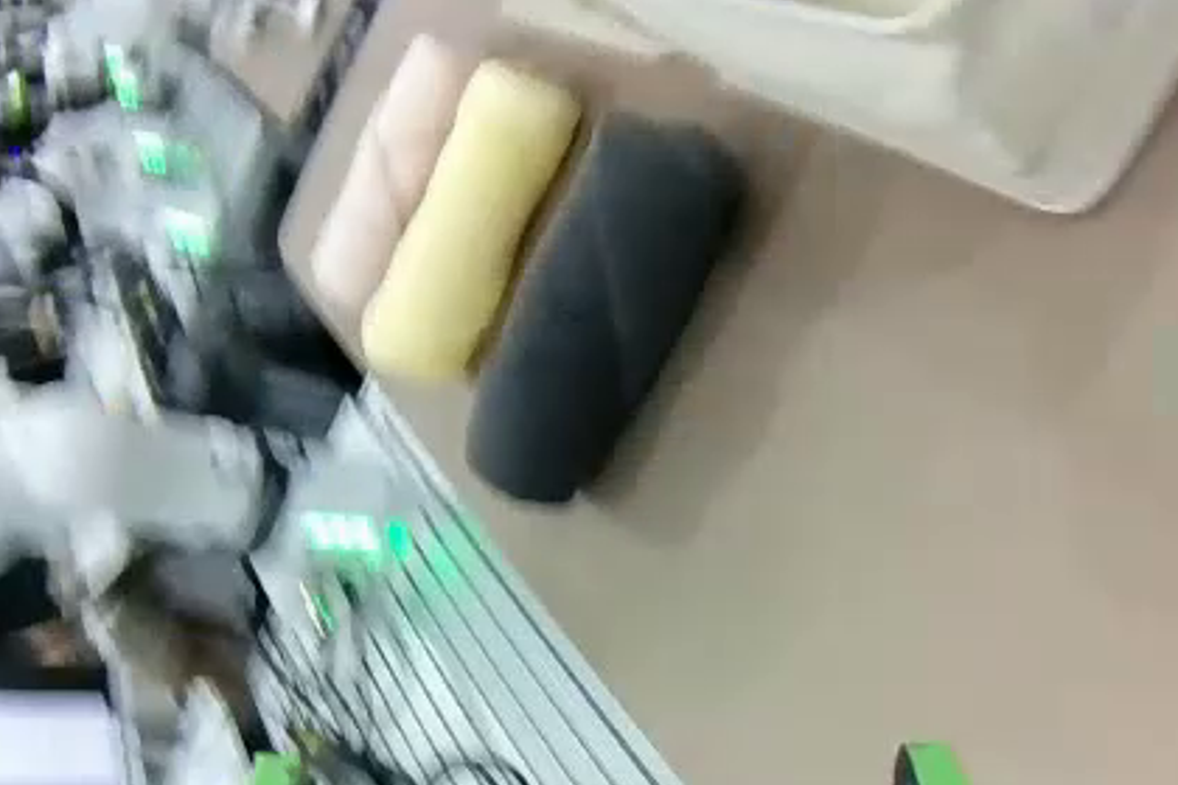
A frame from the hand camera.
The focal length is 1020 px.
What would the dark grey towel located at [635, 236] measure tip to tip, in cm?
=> 21.5 centimeters
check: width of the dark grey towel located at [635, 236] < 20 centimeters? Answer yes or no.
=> yes
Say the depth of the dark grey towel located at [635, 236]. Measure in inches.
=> 19.4 inches
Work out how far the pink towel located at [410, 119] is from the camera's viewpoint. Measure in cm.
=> 74.8 centimeters
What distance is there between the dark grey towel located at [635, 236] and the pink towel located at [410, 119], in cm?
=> 35.4 centimeters
